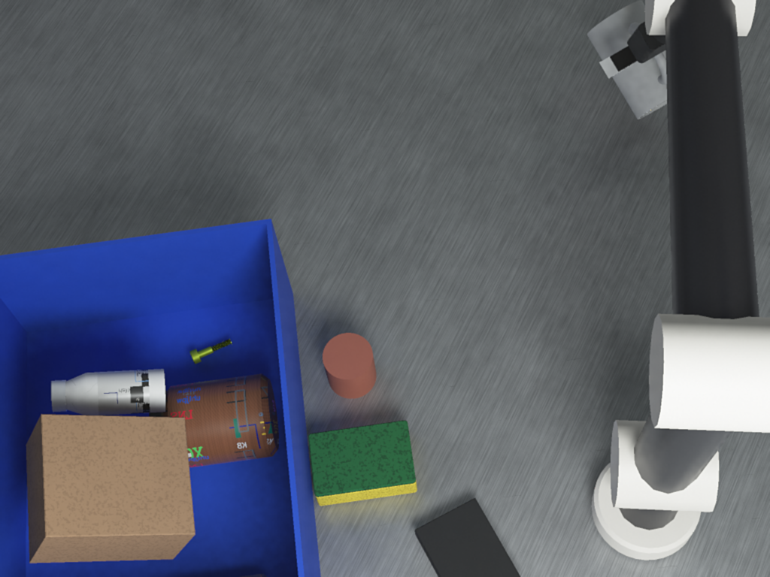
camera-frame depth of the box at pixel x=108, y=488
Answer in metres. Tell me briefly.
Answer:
Estimated at 1.13 m.
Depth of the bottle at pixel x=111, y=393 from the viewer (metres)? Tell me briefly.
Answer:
1.22 m or so.
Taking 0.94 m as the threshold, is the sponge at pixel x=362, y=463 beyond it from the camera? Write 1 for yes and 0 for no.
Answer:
1
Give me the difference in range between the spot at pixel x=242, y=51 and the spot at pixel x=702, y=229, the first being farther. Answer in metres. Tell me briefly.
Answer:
Something like 0.62 m.
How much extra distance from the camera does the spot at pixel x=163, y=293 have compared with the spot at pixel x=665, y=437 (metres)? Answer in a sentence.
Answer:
The spot at pixel x=163, y=293 is 0.38 m farther back.
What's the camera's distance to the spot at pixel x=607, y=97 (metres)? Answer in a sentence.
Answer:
That's 1.49 m.
